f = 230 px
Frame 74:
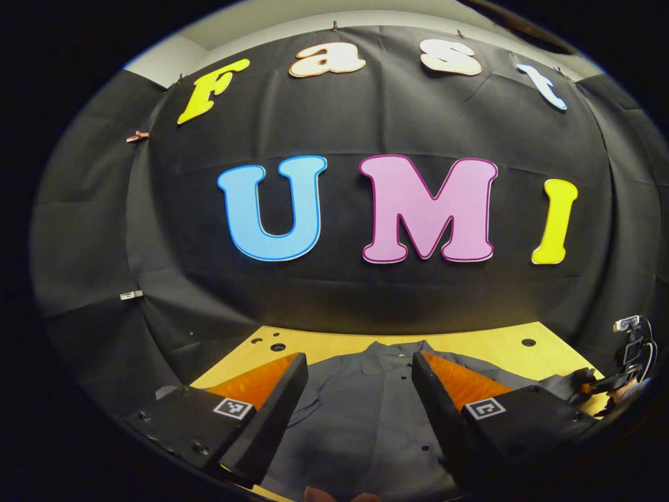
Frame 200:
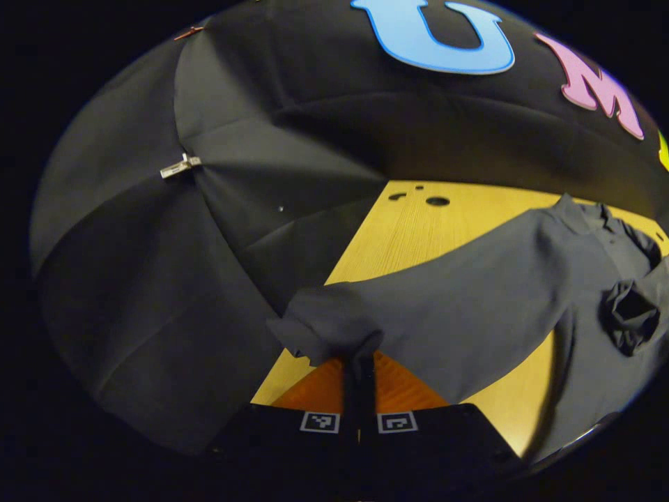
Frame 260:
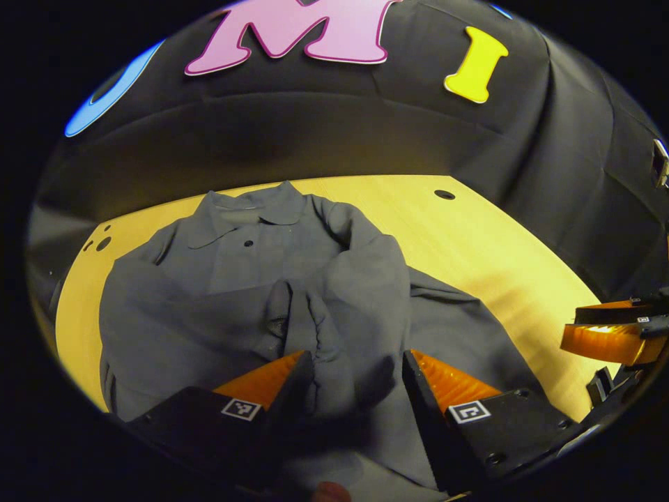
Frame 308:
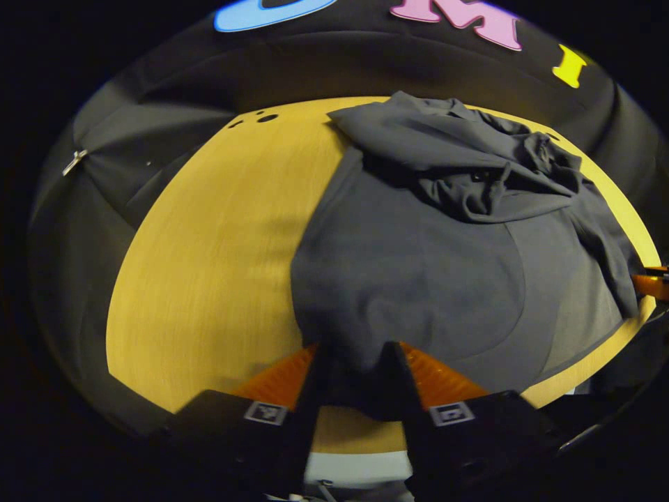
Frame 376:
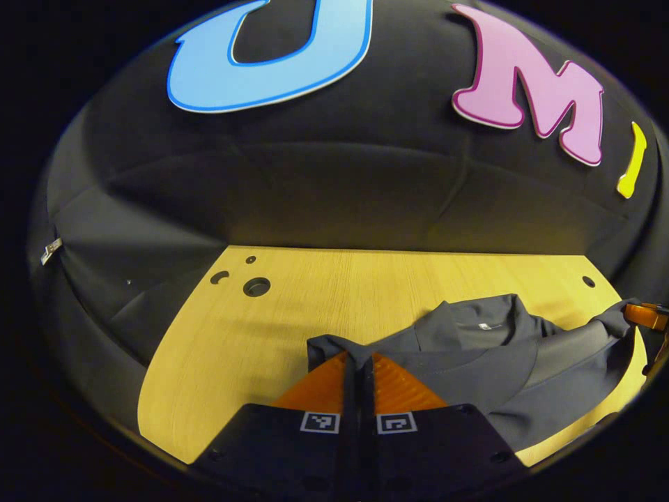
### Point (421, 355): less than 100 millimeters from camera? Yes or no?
No

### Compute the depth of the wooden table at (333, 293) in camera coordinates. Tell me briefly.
It's roughly 372 millimeters from the lens.

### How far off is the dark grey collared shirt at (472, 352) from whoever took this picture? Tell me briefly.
It's roughly 230 millimeters from the lens.

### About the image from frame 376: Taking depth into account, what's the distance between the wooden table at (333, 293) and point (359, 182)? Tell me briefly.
Best guess: 207 millimeters.

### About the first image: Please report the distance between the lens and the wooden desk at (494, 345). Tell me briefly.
Depth: 503 millimeters.

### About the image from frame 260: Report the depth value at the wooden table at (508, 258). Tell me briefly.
Close to 299 millimeters.

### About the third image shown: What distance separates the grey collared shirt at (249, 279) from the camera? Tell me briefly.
Looks like 260 millimeters.

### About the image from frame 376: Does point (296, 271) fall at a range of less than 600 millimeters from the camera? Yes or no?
Yes

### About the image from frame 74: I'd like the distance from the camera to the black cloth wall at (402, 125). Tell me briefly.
About 466 millimeters.

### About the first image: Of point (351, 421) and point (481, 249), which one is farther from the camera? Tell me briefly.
Point (481, 249) is further away.

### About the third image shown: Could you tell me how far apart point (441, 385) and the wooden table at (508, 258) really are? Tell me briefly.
Roughly 330 millimeters in a straight line.

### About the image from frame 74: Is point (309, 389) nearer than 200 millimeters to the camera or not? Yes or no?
No

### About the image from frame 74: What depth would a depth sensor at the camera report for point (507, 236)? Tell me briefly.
I'd say 480 millimeters.

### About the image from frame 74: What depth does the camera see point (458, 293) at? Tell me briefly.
I'd estimate 569 millimeters.

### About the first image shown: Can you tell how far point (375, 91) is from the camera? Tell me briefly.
Approximately 452 millimeters.

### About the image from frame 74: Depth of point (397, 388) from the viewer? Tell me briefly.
Depth: 420 millimeters.

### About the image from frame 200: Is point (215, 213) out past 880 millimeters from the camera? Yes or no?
No

